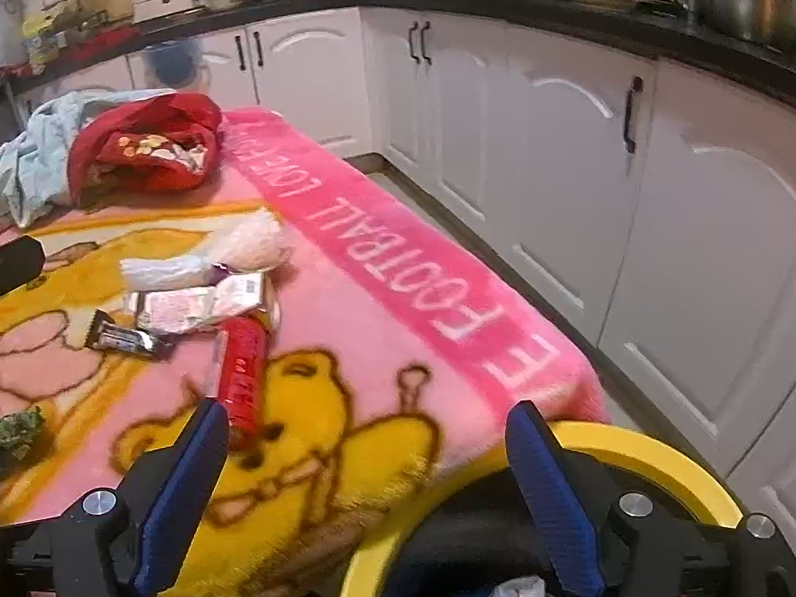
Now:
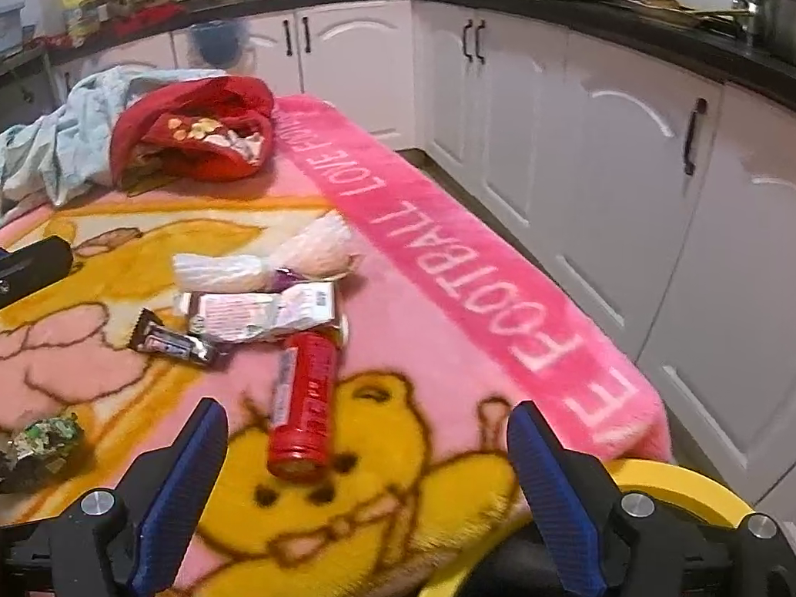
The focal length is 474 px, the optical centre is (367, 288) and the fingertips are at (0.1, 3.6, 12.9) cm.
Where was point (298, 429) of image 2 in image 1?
[227, 401]
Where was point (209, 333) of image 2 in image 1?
[154, 326]
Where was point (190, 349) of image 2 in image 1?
[138, 342]
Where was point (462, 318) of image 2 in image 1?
[387, 297]
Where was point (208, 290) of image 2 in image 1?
[152, 288]
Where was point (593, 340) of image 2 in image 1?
[516, 310]
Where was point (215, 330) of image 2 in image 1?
[159, 323]
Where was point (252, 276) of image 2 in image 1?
[192, 273]
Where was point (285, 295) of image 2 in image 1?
[220, 287]
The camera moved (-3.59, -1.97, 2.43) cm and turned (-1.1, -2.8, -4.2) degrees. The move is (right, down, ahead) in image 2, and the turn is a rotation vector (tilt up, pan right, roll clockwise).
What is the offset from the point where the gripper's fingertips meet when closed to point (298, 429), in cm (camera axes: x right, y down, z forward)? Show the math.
Same point in image 1: (227, 401)
Lens distortion: too large to triangulate
Depth by eye: about 23.7 cm
Right of the camera: about -3.5 cm
Down from the camera: about 7.3 cm
From the fingertips = (right, down, depth) - fingertips = (-3.5, 7.3, 23.7) - (0.1, 3.6, 12.9) = (-3.6, 3.7, 10.8) cm
Would the fingertips close on that exact spot? no
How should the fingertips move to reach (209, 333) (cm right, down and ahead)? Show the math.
Same point in image 1: (154, 326)
Lens distortion: noticeable, but triangulation still works here
With the camera's turn undone = (154, 326) rotated by (1.1, 2.8, 4.2) degrees = (180, 302)
Shift in y = 302 - 333 = -31 px
Pixels from centre = 302 - 288 = 14 px
Depth = (focal length * move down - pixels from centre * move ahead) / shift = (474 * (-1.97) - 14 * 2.43) / (-31) = (-933.78 - 34.02) / (-31) = -967.8 / (-31) = 31.2 cm
Right of the camera: about -10.9 cm
Down from the camera: about 3.1 cm
From the fingertips = (right, down, depth) - fingertips = (-10.9, 3.1, 31.2) - (0.1, 3.6, 12.9) = (-11.0, -0.5, 18.3) cm
Would the fingertips close on that exact spot? no
